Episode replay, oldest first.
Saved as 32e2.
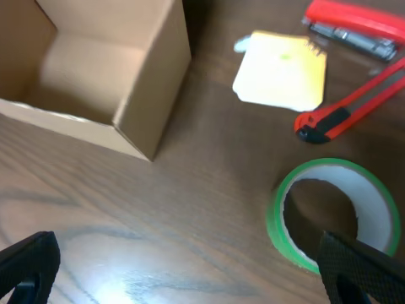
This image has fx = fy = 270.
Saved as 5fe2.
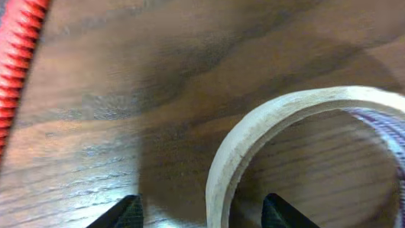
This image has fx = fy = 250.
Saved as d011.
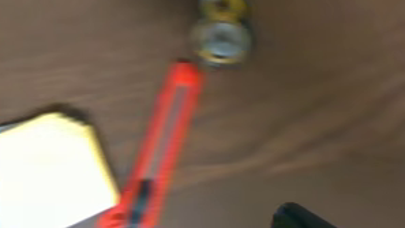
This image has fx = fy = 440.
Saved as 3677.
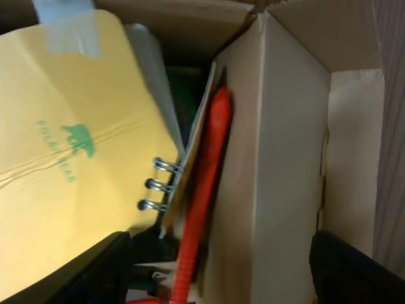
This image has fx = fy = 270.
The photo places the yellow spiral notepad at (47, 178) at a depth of 10 cm.
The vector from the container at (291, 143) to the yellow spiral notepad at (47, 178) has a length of 11 cm.
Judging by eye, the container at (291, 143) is 15 cm from the camera.
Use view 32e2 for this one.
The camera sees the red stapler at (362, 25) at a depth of 28 cm.
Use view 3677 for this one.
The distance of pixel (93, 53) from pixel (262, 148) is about 7 cm.
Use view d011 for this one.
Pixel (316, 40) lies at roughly 38 cm from the camera.
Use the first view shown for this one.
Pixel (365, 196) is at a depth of 23 cm.
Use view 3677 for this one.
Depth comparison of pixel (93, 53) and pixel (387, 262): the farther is pixel (387, 262).
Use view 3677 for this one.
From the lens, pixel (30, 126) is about 9 cm away.
